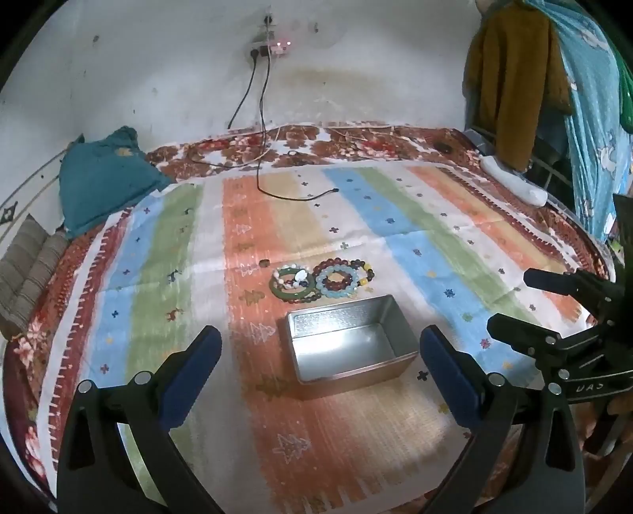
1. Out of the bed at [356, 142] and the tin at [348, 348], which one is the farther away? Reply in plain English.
The bed lies farther out.
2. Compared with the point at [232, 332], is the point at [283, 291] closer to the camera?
No.
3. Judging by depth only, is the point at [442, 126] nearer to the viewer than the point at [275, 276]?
No.
